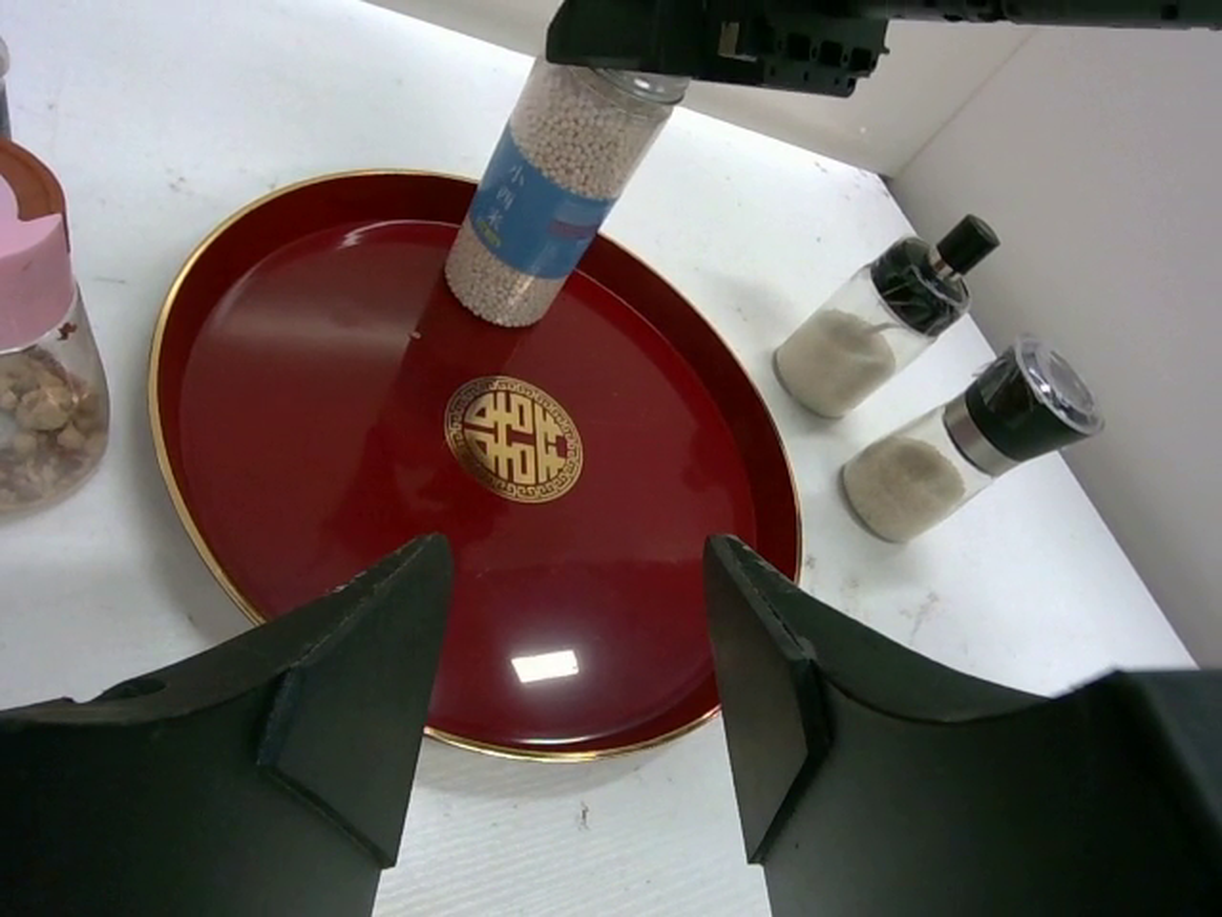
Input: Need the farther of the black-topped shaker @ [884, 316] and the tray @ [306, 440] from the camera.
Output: black-topped shaker
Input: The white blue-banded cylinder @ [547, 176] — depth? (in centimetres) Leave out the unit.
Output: 31.4
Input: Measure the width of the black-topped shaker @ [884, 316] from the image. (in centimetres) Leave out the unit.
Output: 6.0
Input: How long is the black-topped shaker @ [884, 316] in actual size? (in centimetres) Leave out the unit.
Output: 14.4
